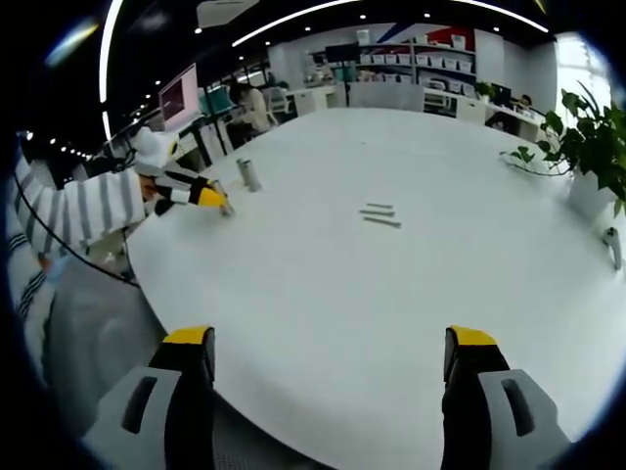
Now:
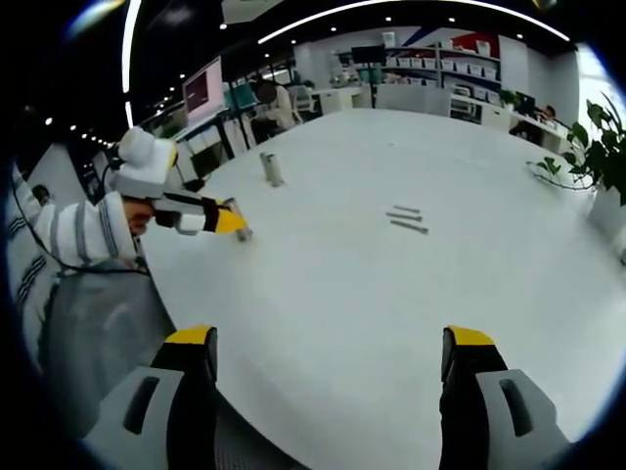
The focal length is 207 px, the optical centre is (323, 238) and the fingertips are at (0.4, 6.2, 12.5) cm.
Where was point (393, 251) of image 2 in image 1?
[368, 248]
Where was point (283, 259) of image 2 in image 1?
[264, 260]
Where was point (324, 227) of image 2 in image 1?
[301, 228]
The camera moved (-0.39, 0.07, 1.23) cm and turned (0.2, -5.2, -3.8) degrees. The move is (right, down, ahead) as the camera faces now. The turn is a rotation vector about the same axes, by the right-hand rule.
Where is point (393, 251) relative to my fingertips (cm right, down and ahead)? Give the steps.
Match in image 1: (368, 248)
Lens distortion: small
With the camera's turn undone = (368, 248) rotated by (-0.2, 5.2, 3.8) degrees = (387, 253)
Parallax in x = 387 − 393 = -6 px, too small to triangulate
Depth by eye ≈ 23.3 cm
Right of the camera ≈ 8.2 cm
Down from the camera ≈ 1.5 cm
Offset = (right, down, depth) − fingertips = (8.2, 1.5, 23.3) − (0.4, 6.2, 12.5) = (7.8, -4.7, 10.8) cm
Between the fingers? no
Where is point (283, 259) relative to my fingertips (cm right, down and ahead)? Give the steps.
Match in image 1: (264, 260)
Lens distortion: small
With the camera's turn undone = (264, 260) rotated by (-0.2, 5.2, 3.8) degrees = (283, 257)
Parallax in y = 257 − 259 = -2 px, too small to triangulate
Depth by eye ≈ 25.3 cm
Right of the camera = (x − centre x) × depth ÷ focal length = (283 − 323) × 25.3 ÷ 207 = -4.9 cm
Down from the camera = (y − centre y) × depth ÷ focal length = (259 − 238) × 25.3 ÷ 207 = 2.6 cm
Offset = (right, down, depth) − fingertips = (-4.9, 2.6, 25.3) − (0.4, 6.2, 12.5) = (-5.3, -3.6, 12.8) cm
Between the fingers? no
